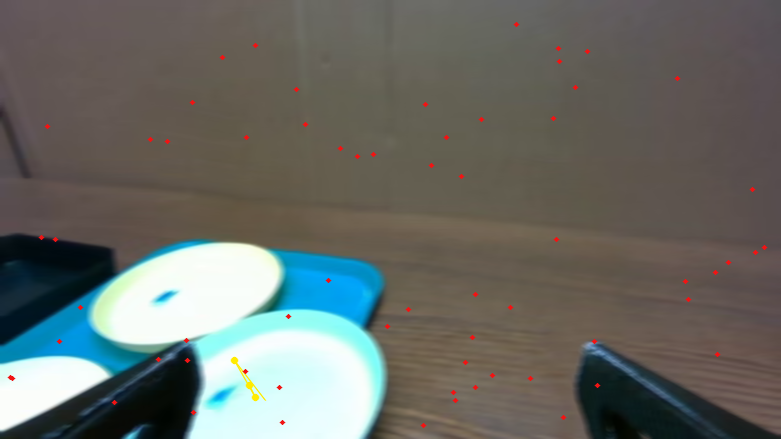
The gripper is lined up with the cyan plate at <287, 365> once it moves 8.7cm to the left and 18.5cm down.
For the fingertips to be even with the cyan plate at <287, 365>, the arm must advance 18.4cm.
